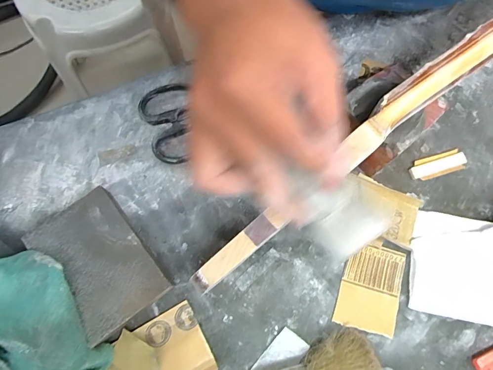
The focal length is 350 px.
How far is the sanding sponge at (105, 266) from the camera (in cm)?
28.3
